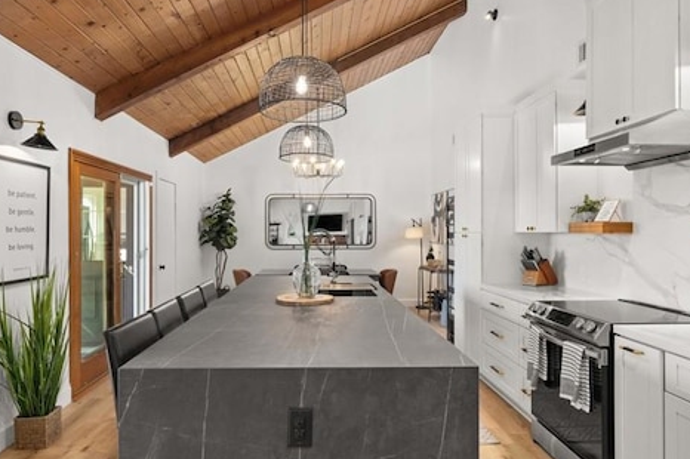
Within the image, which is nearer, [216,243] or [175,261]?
[175,261]

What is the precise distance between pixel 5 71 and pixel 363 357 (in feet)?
9.22

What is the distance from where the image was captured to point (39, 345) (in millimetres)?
3140

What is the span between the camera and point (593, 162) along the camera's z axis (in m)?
3.15

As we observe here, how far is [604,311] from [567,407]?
0.55 meters

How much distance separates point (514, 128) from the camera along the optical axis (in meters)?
4.62

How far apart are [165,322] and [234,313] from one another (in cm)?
33

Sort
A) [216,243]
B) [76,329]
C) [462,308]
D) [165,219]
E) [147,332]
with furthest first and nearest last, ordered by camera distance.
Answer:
[216,243] → [165,219] → [462,308] → [76,329] → [147,332]

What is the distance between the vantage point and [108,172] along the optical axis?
472cm

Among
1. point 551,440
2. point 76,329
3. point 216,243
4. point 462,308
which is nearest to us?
point 551,440

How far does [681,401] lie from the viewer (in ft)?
6.88

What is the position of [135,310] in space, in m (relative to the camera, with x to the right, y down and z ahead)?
(-2.26, 0.87, 5.76)

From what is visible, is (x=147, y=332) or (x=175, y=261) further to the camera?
(x=175, y=261)

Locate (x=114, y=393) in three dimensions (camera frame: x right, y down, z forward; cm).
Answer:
(-86, 61, 199)

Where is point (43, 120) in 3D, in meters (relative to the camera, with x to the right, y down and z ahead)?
(-2.01, -0.73, 3.53)

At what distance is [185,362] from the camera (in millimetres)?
1703

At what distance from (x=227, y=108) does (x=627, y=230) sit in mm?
4509

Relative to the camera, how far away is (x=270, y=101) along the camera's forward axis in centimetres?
295

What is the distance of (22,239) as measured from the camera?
3.28 m

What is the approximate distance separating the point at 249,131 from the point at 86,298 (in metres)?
4.13

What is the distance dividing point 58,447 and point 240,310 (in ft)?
5.04

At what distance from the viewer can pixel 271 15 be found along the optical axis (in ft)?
13.8

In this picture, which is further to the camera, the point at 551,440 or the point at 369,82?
the point at 369,82
